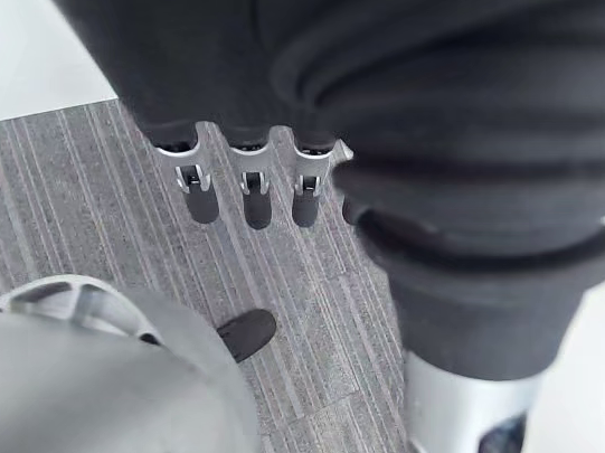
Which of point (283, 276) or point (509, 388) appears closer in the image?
point (509, 388)

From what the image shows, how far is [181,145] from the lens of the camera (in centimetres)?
14.8

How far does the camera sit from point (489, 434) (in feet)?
0.20

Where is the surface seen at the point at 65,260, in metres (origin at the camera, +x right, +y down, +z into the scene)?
(-0.317, 0.046, 0.474)

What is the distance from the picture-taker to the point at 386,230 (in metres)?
0.06

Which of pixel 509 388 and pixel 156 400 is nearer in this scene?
pixel 509 388

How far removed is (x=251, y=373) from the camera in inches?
19.79

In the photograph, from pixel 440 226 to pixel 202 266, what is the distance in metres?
0.49

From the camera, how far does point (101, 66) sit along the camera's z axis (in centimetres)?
8.5

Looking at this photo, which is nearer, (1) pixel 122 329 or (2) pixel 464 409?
(2) pixel 464 409

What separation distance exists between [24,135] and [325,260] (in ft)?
1.49

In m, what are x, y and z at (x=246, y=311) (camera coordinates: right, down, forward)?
(-0.084, 0.129, 0.512)

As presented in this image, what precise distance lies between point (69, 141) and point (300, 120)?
53.5 cm

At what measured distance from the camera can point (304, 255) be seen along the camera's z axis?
53.9cm

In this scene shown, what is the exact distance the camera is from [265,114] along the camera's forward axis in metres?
0.09

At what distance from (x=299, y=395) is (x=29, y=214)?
0.45 metres

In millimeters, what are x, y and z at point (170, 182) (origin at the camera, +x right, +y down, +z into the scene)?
(-192, -63, 514)

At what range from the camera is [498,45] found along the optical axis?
39 millimetres

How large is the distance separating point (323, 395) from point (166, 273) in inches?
11.94

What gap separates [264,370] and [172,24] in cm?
51.1

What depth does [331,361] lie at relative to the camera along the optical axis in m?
0.53

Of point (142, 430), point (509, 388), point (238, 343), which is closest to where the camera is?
point (509, 388)

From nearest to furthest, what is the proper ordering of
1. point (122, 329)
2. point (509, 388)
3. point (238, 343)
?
point (509, 388), point (122, 329), point (238, 343)
